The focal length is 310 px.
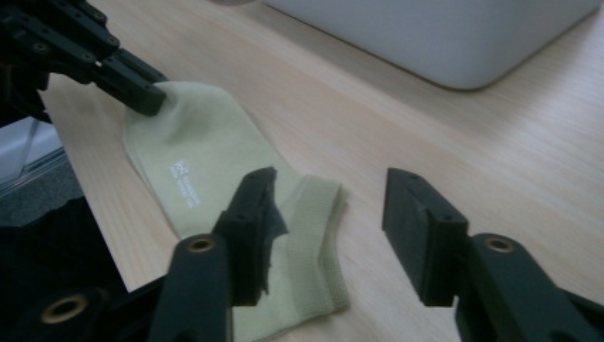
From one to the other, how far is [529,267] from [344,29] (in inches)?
10.28

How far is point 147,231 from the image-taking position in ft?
0.620

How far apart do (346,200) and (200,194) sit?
0.094m

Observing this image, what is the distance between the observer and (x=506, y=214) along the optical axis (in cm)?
16.6

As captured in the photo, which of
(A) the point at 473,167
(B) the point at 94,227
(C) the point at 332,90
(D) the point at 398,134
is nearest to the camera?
(A) the point at 473,167

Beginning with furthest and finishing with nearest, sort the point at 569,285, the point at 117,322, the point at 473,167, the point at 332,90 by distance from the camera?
the point at 332,90 → the point at 473,167 → the point at 569,285 → the point at 117,322

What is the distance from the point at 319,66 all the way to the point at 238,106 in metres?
0.088

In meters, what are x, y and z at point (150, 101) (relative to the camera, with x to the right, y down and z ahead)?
(-0.111, -0.051, 0.227)

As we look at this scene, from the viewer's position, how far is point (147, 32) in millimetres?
362

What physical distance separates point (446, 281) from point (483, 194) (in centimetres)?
12.3

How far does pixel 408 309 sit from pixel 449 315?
0.71 inches

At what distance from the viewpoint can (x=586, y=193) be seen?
168mm

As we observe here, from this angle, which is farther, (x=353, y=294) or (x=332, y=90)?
(x=332, y=90)

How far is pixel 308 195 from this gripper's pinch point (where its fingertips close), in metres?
0.068

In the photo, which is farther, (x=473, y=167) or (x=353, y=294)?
(x=473, y=167)

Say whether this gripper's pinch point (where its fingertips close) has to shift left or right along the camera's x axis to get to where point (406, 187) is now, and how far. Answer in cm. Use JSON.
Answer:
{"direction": "right", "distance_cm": 2.1}

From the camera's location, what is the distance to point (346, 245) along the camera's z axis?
16.7 cm

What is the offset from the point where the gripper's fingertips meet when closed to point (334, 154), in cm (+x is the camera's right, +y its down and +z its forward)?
(1.3, -1.7, 9.6)

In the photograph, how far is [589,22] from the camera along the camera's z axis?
263 mm

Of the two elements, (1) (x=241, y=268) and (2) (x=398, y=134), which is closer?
(1) (x=241, y=268)

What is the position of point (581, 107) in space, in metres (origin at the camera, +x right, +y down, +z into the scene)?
(0.188, -0.042, 0.206)

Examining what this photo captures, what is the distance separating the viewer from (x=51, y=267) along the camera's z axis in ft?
0.915

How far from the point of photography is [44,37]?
19.1 cm

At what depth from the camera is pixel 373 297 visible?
0.489ft

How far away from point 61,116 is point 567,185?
0.384 metres

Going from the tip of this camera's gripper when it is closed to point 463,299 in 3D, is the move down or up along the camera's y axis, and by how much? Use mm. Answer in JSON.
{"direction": "down", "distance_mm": 23}

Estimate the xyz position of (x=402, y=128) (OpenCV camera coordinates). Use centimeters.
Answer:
(7.0, -2.9, 21.4)
